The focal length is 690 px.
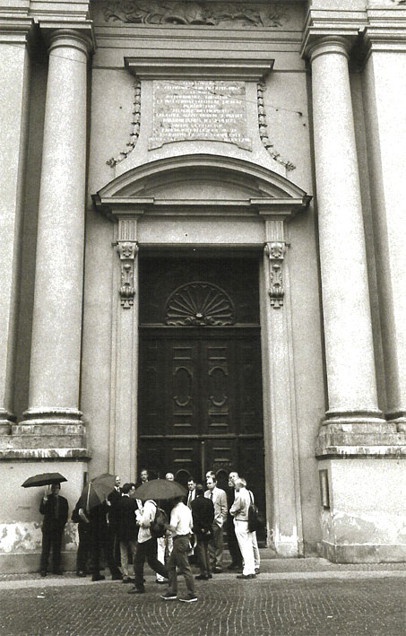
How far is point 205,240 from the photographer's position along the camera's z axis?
13977 mm

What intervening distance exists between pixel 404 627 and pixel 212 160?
31.3ft

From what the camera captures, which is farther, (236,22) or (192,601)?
(236,22)

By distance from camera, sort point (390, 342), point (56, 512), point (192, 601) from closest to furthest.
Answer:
point (192, 601), point (56, 512), point (390, 342)

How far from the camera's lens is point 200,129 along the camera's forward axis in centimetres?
1437

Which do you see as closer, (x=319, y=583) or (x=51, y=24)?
(x=319, y=583)

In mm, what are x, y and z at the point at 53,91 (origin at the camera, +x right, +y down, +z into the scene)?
(-2963, -4488, 13672)

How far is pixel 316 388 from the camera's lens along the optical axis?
1339 centimetres

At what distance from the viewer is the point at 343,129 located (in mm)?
13758

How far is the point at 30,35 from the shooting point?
45.4 feet

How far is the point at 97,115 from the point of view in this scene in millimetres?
14508

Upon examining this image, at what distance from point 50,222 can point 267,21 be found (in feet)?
22.2

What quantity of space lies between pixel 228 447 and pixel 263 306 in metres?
2.92

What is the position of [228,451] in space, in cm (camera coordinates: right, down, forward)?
(52, 265, 1372)

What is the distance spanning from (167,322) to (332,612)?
296 inches

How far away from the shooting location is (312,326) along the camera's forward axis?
1368 cm

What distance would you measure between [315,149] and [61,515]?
28.1 feet

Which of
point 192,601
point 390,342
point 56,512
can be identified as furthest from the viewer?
point 390,342

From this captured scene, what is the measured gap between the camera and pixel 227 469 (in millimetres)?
13633

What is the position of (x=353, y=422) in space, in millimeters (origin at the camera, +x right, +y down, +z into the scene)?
(2664, 1855, 12219)

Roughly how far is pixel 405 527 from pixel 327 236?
215 inches

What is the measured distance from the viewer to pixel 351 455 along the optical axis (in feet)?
38.5

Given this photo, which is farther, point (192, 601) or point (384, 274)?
point (384, 274)
